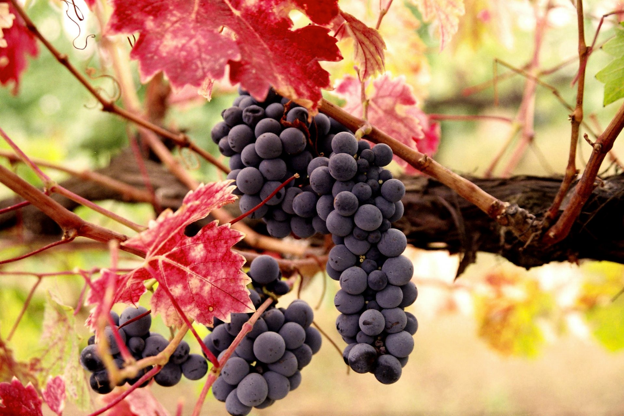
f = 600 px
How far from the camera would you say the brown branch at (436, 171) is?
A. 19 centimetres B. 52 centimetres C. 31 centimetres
C
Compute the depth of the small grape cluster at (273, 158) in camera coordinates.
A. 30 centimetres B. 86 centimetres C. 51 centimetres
A
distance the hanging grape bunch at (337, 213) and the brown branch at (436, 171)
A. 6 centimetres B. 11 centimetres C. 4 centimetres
A
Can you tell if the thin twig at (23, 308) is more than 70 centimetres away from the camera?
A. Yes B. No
B
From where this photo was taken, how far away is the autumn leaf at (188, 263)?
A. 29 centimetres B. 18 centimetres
A
